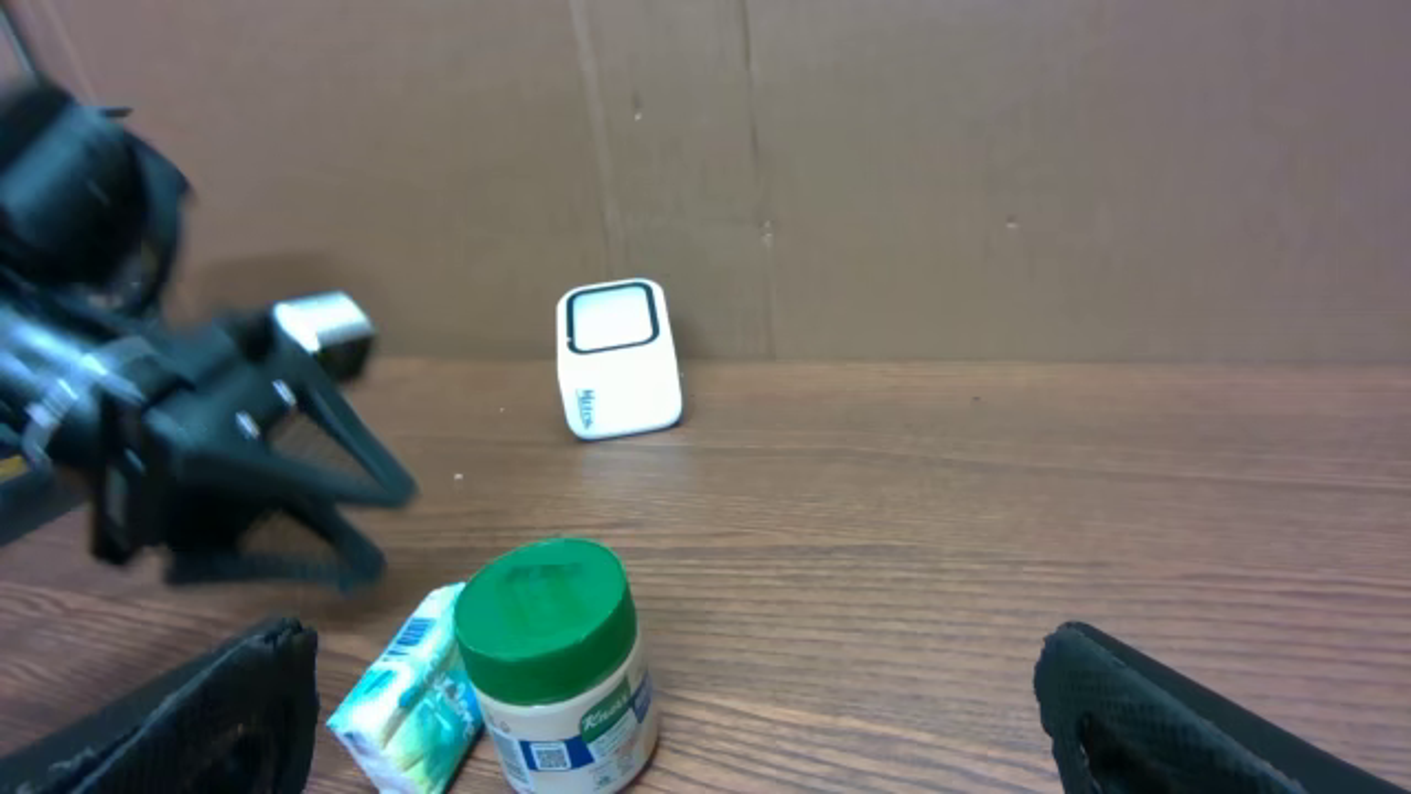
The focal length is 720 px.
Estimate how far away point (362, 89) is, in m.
0.676
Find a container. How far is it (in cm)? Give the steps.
Position in the image: (545, 609)
Edges: (475, 692), (642, 650)
Size in the image = √((642 − 475)² + (692 − 650)²) = 172 px
Real size ≈ 6.1 cm
Depth = focal length × real size ÷ size in the image = 720 × 6.1 ÷ 172 = 25.5 cm
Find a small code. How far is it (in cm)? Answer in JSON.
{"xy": [508, 748], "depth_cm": 26.2}
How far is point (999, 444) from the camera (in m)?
0.479
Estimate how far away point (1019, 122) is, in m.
0.513
